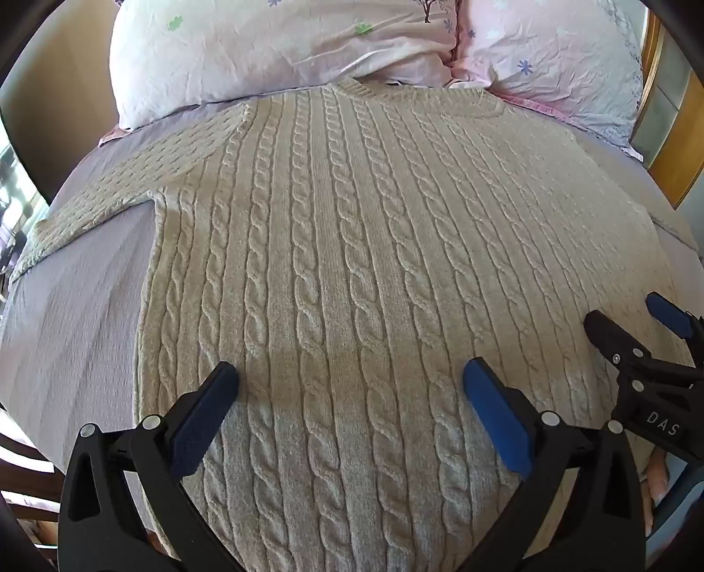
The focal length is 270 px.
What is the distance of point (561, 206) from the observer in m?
0.166

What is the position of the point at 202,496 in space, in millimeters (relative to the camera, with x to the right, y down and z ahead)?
(-67, 94, 81)

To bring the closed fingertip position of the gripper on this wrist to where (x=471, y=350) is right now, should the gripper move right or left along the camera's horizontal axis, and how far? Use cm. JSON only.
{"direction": "right", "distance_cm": 5.6}

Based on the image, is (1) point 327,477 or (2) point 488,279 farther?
(2) point 488,279

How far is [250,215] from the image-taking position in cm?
15.7

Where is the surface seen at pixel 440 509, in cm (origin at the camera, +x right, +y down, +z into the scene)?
(3.7, 9.3, 8.0)

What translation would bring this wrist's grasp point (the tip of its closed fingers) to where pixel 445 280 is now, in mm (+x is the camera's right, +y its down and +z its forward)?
(49, -39, 2)

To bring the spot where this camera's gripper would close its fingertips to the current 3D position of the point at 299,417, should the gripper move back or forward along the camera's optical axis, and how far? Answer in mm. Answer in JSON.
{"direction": "back", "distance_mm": 28}

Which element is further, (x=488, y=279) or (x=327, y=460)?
(x=488, y=279)

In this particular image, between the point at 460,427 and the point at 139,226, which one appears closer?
the point at 460,427

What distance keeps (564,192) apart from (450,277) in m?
0.168

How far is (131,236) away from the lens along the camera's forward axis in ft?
0.527

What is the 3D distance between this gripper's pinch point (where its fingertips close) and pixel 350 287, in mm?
35

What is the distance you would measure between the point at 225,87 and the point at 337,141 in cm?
20.9

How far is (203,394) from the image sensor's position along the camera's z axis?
0.082 meters

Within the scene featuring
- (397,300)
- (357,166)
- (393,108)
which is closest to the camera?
(397,300)

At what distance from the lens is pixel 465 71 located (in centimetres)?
26.7

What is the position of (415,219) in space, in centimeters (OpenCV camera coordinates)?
(3.8, -4.0, 15.3)

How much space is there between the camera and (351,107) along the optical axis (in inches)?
9.11

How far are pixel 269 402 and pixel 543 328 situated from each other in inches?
5.55

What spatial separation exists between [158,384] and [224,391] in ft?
0.148

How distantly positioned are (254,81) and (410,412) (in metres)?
0.372

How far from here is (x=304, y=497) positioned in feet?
0.279

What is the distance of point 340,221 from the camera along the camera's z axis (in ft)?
0.503

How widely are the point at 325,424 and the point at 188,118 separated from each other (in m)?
0.382

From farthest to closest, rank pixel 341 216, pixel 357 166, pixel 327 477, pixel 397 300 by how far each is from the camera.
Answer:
pixel 357 166 → pixel 341 216 → pixel 397 300 → pixel 327 477

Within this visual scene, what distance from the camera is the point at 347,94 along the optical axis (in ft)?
0.805
